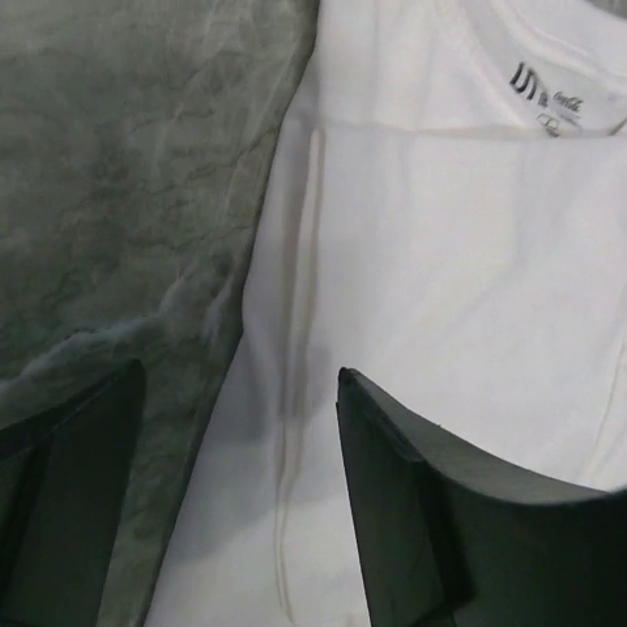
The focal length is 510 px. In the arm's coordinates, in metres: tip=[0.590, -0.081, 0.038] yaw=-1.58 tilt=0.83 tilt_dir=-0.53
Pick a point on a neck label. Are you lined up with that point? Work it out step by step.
Neck label: pixel (549, 97)
Going straight down, the gripper lands at: (216, 364)
Gap right in the image ~ 0.144 m
Gap up in the image ~ 0.096 m
Image right, in the arm's axes = (cos(yaw), sin(yaw)) = (cos(-1.58), sin(-1.58)) = (-0.009, -1.000)
Image up, in the arm's axes = (-sin(yaw), cos(yaw)) = (1.000, -0.009)
Move = gap right * image right + gap up * image up = 0.144 * (-0.009, -1.000) + 0.096 * (1.000, -0.009) = (0.095, -0.145) m
Goal = tip + move = (0.590, -0.081) + (0.095, -0.145) = (0.685, -0.226) m
Length of the move = sqrt(0.095**2 + (-0.145)**2) = 0.173 m
Lined up (within 0.02 m)? 0.173 >= 0.02, so no
